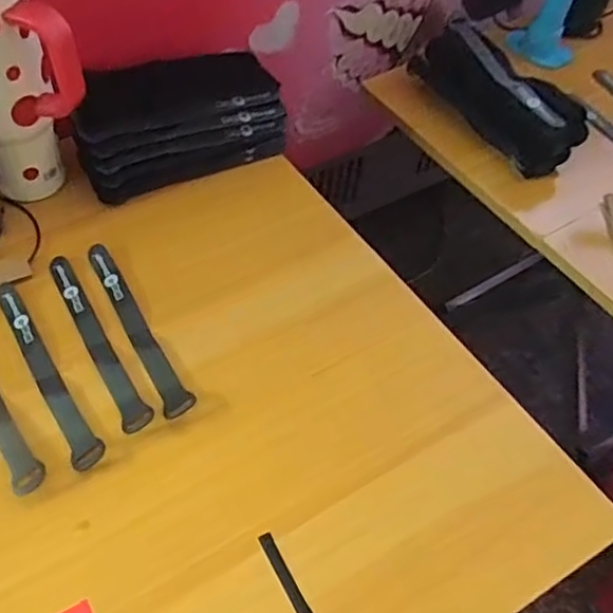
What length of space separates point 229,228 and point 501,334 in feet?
2.711

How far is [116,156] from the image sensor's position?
601mm

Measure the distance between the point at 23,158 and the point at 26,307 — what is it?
14.4cm

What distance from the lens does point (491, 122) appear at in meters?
0.748

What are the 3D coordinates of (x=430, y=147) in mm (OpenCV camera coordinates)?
(138, -181, 767)

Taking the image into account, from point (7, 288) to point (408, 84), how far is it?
516 mm

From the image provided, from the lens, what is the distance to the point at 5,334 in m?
0.517

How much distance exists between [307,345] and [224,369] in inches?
2.77

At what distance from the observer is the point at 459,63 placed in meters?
0.765

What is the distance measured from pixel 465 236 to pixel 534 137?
1.882 feet

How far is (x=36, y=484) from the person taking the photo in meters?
0.440

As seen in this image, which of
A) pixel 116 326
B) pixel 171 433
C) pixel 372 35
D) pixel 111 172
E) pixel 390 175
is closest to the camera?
pixel 171 433

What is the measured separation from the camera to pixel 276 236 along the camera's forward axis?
0.599 meters

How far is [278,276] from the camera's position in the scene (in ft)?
1.898

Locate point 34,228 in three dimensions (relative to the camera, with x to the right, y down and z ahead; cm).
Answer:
(-26.1, -7.5, 59.2)

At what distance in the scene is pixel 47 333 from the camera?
1.720ft

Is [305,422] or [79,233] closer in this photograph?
[305,422]

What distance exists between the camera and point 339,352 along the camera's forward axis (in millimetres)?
529

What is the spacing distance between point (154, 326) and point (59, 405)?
0.104 metres

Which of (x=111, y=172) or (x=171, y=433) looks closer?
(x=171, y=433)

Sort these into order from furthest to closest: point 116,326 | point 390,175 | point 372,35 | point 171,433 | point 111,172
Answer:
point 390,175 → point 372,35 → point 111,172 → point 116,326 → point 171,433

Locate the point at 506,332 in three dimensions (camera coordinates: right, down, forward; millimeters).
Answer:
(376, 51, 1288)

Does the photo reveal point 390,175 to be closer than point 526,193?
No
